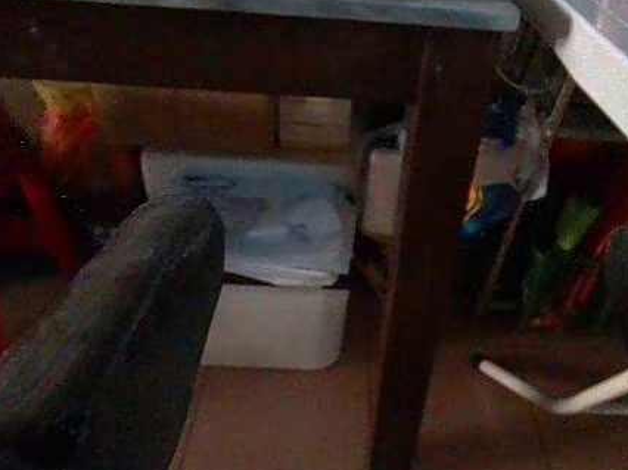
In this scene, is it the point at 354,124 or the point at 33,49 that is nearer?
the point at 33,49

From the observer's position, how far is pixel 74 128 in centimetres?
109.1

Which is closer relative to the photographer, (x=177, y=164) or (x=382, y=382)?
(x=382, y=382)

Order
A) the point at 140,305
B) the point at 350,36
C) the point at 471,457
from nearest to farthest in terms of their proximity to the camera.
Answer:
the point at 140,305, the point at 350,36, the point at 471,457

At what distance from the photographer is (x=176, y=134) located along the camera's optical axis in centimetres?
104.9

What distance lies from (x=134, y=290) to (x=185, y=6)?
42.7cm

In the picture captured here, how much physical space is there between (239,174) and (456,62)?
0.610 m

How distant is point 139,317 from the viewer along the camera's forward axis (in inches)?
2.81

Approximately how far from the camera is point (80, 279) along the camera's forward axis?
7.7 centimetres

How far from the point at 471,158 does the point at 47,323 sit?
1.650 feet

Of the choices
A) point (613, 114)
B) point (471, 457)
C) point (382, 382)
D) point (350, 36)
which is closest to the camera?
point (613, 114)

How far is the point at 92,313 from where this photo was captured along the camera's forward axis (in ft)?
0.230

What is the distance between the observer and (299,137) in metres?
1.074

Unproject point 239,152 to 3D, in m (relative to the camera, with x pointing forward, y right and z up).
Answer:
(1.060, -0.128, 0.145)

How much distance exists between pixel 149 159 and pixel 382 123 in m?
0.417

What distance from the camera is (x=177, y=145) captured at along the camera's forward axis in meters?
1.061

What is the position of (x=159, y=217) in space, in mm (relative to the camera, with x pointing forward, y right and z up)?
(89, -22, 3)

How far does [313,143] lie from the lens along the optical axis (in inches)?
42.50

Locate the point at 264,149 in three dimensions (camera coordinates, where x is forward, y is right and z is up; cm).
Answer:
(106.3, -8.5, 15.2)

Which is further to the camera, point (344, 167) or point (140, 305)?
point (344, 167)

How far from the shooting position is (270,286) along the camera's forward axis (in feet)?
2.973

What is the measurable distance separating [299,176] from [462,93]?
56.0 centimetres

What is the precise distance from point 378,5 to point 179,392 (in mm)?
420
